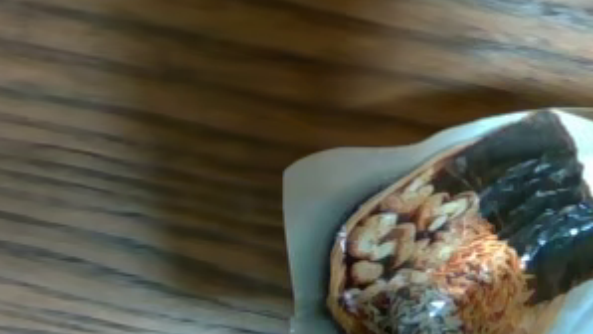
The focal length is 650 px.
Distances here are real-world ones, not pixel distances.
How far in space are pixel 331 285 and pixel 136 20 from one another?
41mm

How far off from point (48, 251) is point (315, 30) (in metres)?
0.049

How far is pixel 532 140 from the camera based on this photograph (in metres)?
0.076

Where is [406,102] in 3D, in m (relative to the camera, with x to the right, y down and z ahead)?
(0.014, -0.008, 0.080)

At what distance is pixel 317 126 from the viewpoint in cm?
8.2

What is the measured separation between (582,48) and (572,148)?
0.012 meters

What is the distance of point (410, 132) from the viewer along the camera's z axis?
0.081 metres

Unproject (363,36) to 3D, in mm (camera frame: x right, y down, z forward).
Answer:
(8, -16, 77)

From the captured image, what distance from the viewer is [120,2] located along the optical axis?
0.079m

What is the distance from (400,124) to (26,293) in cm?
5.9

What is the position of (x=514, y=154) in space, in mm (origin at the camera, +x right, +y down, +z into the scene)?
(26, -2, 76)

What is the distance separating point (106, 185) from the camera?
8.9 centimetres

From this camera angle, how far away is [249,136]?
8.4 centimetres

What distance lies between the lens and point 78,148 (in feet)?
0.286

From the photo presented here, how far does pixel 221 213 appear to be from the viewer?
89mm

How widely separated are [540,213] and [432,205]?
0.013 m

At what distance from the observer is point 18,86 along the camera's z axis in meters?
0.084

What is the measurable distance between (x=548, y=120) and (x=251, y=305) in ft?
0.158
